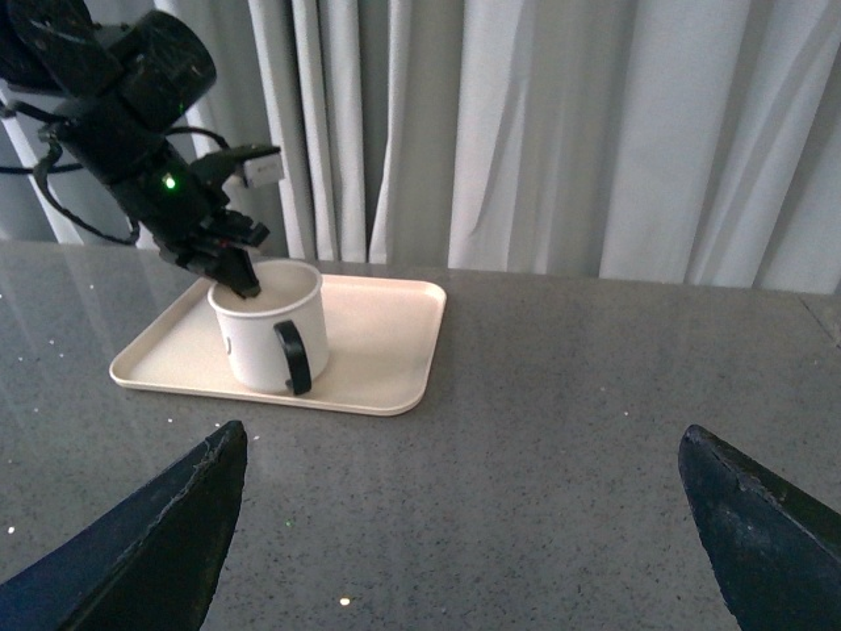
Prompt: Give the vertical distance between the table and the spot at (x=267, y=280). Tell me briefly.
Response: The spot at (x=267, y=280) is 8.4 centimeters above the table.

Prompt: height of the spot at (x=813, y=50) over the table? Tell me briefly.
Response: The spot at (x=813, y=50) is 26.2 centimeters above the table.

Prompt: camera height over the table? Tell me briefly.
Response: The lens's height over the table is 30.5 centimeters.

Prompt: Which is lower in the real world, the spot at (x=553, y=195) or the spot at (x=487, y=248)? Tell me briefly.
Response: Of the spot at (x=553, y=195) and the spot at (x=487, y=248), the spot at (x=487, y=248) is lower.

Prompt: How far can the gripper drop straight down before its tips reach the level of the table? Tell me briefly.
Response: To bring its tips level with the table, the hand must descend 23.3 centimeters.

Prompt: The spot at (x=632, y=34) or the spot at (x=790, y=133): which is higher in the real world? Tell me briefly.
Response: Of the spot at (x=632, y=34) and the spot at (x=790, y=133), the spot at (x=632, y=34) is higher.

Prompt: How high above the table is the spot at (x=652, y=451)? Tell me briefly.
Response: Measured up from the table, the spot at (x=652, y=451) is at 0.0 centimeters.

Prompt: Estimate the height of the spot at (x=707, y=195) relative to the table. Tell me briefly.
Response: Measured up from the table, the spot at (x=707, y=195) is at 12.0 centimeters.

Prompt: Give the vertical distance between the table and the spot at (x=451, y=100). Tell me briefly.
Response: Measured up from the table, the spot at (x=451, y=100) is at 20.8 centimeters.

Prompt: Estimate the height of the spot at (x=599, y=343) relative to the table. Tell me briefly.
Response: Measured up from the table, the spot at (x=599, y=343) is at 0.0 centimeters.

